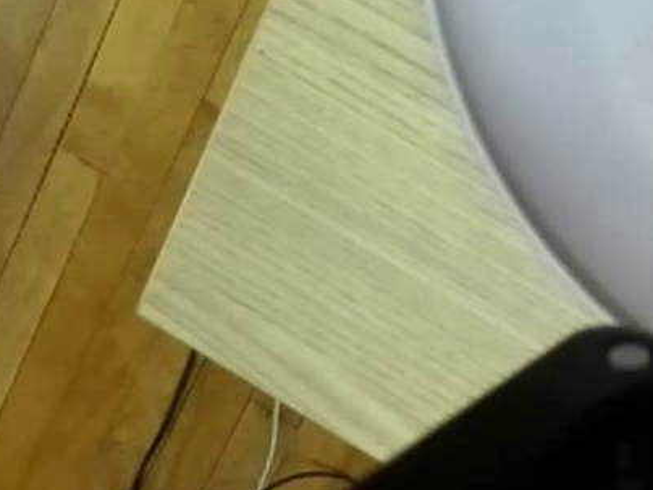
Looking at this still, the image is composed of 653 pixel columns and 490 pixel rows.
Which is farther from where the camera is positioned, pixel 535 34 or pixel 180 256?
pixel 180 256

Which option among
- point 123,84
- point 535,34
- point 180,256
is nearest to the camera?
point 535,34

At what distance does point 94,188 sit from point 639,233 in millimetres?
925

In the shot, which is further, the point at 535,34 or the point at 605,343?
the point at 535,34

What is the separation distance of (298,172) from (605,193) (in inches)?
3.16

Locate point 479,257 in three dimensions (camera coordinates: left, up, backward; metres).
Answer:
(-0.038, -0.003, -0.296)

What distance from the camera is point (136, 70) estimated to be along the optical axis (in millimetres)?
1109

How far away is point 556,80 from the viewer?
0.274 m

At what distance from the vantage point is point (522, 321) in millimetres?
295

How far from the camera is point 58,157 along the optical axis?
1164mm

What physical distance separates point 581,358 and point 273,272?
0.203 metres

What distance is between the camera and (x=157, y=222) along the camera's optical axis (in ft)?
3.728

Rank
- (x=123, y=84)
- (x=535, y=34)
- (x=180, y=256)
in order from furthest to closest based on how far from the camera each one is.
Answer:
(x=123, y=84)
(x=180, y=256)
(x=535, y=34)

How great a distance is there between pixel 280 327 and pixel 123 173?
83.8cm

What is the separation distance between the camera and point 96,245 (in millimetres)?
1169

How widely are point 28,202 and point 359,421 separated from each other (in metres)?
0.918

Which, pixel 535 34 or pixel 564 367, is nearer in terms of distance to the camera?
pixel 564 367

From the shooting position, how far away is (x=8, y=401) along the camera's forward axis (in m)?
1.253

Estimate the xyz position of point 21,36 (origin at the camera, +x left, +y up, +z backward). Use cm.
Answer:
(26.6, 19.0, -115.1)

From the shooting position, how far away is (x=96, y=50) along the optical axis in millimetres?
1122

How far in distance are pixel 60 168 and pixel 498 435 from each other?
108.9cm

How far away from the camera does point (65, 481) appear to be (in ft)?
4.091

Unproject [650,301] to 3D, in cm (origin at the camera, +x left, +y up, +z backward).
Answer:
(-7.6, -1.4, -27.6)
